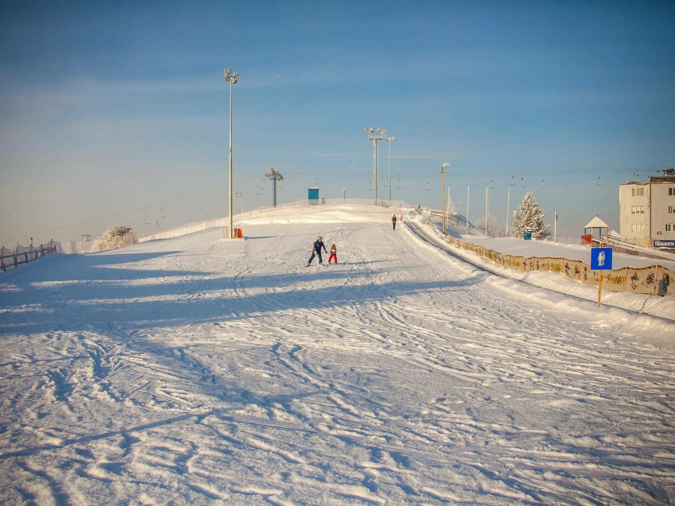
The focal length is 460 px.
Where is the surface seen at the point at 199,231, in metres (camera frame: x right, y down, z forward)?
(-16.81, -2.67, 56.16)

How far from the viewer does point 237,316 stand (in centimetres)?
1508

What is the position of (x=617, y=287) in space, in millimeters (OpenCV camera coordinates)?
(11522, 1445, 19230)

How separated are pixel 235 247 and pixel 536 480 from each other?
3136cm

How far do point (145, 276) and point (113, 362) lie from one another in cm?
1437

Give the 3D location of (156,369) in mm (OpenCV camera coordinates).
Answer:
(-3589, 2309, 9118)

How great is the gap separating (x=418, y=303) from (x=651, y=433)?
11.7m

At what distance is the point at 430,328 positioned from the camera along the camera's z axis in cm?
1336

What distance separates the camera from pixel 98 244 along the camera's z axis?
57.8m

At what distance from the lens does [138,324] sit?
44.9 feet

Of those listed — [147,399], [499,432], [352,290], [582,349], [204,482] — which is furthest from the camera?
[352,290]

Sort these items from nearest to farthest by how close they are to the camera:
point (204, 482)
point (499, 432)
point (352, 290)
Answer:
1. point (204, 482)
2. point (499, 432)
3. point (352, 290)

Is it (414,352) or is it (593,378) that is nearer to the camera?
(593,378)

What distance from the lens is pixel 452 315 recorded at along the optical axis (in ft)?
50.0

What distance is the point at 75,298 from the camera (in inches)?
691

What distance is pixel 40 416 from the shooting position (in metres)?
6.65

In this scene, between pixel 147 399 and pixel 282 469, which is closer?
pixel 282 469

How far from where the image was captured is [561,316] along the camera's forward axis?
14.7m

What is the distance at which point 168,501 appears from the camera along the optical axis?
4.49m

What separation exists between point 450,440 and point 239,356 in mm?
5569

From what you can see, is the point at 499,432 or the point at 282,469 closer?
the point at 282,469

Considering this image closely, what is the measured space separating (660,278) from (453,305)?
24.6 feet

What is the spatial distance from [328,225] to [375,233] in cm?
896
